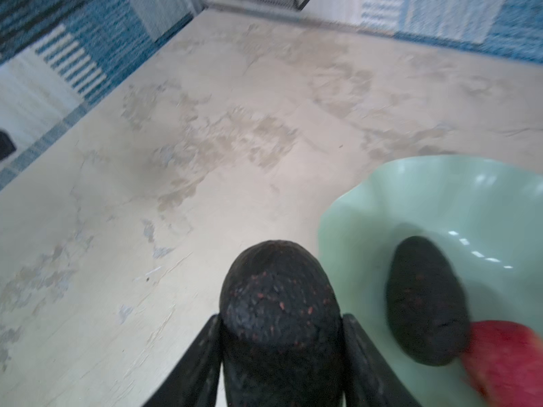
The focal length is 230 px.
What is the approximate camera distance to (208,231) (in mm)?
295

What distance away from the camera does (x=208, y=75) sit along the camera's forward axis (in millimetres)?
448

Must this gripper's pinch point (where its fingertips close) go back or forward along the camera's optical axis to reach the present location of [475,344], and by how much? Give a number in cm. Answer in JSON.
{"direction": "forward", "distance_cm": 5.8}

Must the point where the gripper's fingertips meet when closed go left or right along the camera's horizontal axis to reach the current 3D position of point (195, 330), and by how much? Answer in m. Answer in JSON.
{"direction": "left", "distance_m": 0.083}

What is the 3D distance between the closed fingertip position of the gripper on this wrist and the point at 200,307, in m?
0.189

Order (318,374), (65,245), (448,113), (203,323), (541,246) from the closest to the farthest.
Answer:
(318,374)
(541,246)
(203,323)
(448,113)
(65,245)

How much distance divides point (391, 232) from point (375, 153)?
10.7 cm

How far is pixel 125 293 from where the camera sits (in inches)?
11.20

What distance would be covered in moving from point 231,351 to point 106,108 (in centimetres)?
55.8

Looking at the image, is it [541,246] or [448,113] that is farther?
[448,113]

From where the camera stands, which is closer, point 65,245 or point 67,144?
point 65,245

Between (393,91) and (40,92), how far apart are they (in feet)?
2.140

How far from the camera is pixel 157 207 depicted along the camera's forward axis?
33.2 centimetres

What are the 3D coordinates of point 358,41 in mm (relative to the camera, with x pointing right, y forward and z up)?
(155, 394, 269)

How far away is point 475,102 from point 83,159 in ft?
2.009

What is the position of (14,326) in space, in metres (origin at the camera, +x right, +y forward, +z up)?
(-0.317, 0.301, -0.142)

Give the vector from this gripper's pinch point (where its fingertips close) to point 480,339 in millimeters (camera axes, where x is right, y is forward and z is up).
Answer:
(141, 58, -39)

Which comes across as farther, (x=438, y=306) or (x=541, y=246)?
(x=541, y=246)

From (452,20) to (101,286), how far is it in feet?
2.015

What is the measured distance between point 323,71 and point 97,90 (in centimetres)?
51.1

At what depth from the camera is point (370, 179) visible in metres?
0.204

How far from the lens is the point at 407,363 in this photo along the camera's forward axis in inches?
7.45

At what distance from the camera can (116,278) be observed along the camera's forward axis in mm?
296

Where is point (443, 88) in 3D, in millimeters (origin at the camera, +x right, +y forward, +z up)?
(242, 309, 152)

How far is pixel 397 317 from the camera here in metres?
0.169

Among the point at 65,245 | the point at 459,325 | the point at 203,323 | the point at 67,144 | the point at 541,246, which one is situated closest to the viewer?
the point at 459,325

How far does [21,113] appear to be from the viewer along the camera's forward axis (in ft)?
1.523
